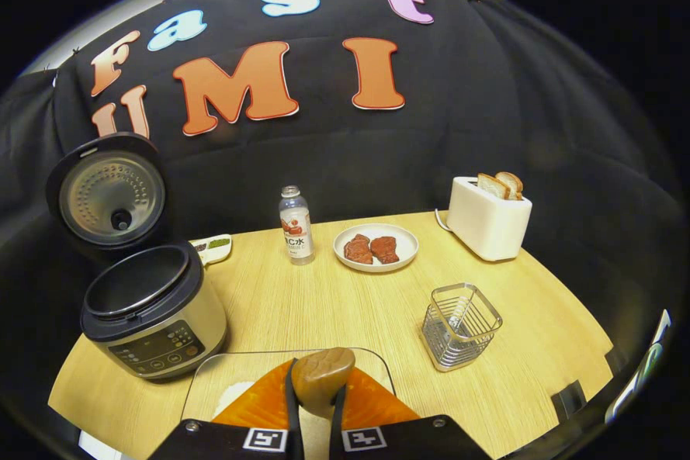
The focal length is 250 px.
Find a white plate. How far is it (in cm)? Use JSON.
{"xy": [373, 230], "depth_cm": 64.9}
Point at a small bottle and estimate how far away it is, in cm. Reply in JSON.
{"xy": [294, 209], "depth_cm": 51.2}
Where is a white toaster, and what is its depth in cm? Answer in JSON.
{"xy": [487, 218], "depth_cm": 43.7}
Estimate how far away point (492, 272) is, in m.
0.434
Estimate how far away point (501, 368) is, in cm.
23.6
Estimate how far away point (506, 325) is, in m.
0.304
